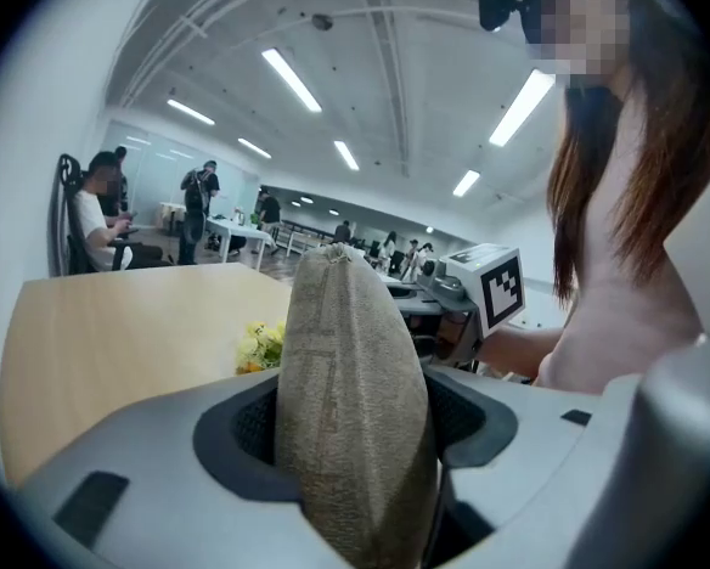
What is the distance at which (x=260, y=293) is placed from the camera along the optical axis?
2.321 ft

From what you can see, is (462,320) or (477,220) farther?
(477,220)

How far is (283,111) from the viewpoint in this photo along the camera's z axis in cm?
302.9

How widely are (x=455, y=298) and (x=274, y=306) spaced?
0.626 m

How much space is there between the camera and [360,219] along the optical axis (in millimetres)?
5281

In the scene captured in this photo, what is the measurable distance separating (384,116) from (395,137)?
1.638ft

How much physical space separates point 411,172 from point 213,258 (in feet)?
16.527

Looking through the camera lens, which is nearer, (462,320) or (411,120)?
(462,320)

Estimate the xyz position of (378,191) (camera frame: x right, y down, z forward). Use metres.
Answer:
(0.663, -2.615, 4.763)

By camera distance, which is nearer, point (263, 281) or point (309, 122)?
point (263, 281)

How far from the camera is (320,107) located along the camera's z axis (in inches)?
78.19

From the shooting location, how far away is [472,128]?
2.011 metres

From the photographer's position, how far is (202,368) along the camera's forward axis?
0.287 meters

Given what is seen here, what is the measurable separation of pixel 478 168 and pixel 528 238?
1.796m

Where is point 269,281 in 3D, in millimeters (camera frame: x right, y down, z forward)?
(-424, -13, 861)

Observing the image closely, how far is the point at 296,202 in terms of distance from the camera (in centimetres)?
555.4

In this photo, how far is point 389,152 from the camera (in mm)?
3814
